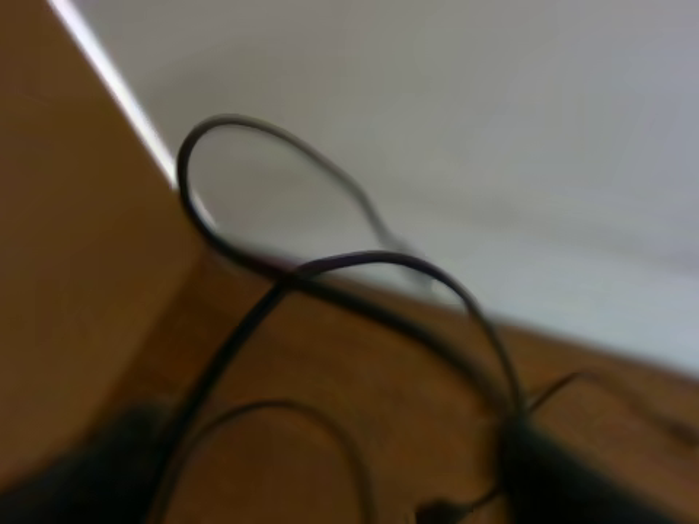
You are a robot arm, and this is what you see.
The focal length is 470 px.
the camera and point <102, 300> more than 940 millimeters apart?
no
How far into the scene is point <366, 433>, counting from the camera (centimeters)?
about 37.6 centimeters
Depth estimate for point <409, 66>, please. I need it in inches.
about 9.8 inches
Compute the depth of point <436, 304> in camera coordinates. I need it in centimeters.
about 43.1 centimeters
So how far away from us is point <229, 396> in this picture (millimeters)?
about 410 millimeters
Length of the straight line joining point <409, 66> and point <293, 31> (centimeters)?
about 6.8 centimeters
